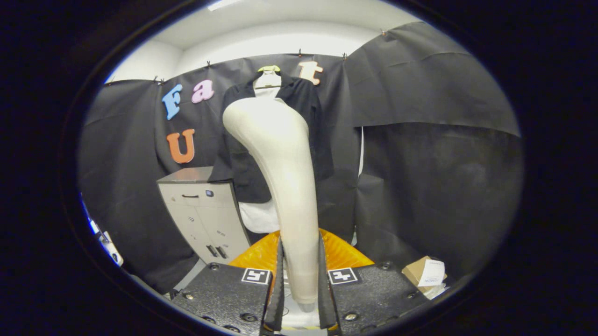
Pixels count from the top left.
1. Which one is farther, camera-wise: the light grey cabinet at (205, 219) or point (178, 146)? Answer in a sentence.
Between the light grey cabinet at (205, 219) and point (178, 146), the greater distance from the camera belongs to point (178, 146).
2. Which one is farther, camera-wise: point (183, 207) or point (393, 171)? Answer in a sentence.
Between point (183, 207) and point (393, 171), the greater distance from the camera belongs to point (393, 171).
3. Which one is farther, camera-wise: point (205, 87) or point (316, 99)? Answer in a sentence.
Between point (205, 87) and point (316, 99), the greater distance from the camera belongs to point (205, 87).
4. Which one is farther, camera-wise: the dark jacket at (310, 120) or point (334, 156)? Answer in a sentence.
Between the dark jacket at (310, 120) and point (334, 156), the greater distance from the camera belongs to point (334, 156).
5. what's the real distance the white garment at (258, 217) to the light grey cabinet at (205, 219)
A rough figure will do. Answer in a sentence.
Taking depth into account, the white garment at (258, 217) and the light grey cabinet at (205, 219) are 34 cm apart.
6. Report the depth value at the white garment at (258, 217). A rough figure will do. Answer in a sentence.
The distance from the camera to the white garment at (258, 217) is 59 cm.
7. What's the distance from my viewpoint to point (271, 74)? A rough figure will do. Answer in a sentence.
The range from the camera to point (271, 74) is 56 cm.
